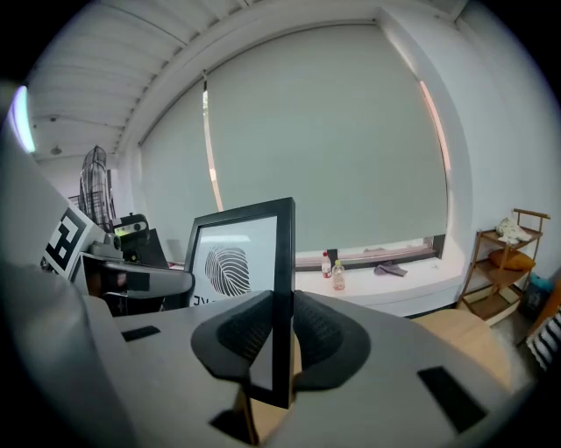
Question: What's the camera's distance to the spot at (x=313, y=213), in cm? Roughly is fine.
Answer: 96 cm

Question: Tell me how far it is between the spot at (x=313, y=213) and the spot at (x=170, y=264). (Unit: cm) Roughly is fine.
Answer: 238 cm

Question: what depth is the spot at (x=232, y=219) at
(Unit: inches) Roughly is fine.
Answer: 6 in

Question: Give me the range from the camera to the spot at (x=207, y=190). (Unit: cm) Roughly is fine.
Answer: 122 cm

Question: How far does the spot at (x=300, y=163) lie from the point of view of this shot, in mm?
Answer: 908 mm

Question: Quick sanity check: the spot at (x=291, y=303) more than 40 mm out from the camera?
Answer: yes

